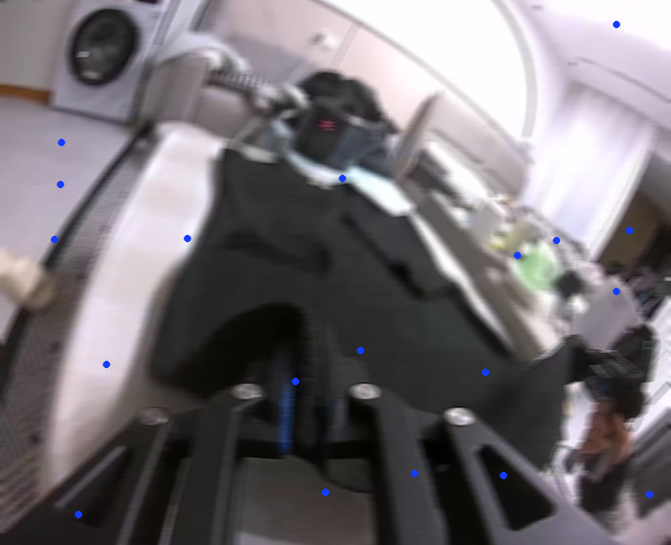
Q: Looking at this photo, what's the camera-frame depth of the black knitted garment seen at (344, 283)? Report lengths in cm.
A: 43.0 cm
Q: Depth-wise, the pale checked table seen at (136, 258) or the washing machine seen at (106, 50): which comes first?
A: the pale checked table
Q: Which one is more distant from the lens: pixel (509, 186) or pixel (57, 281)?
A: pixel (509, 186)
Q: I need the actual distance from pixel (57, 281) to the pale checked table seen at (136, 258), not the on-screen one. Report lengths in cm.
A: 77.0 cm
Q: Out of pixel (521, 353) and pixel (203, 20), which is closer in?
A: pixel (521, 353)
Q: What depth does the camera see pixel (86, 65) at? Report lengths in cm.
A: 115.1 cm
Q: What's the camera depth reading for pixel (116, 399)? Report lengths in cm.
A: 17.5 cm
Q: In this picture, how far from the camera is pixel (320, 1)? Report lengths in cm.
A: 187.6 cm
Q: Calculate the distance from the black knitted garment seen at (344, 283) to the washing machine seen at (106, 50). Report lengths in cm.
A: 217.6 cm
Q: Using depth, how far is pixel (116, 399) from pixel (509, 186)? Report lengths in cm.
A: 468.2 cm
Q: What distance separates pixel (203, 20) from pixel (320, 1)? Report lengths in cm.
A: 111.9 cm
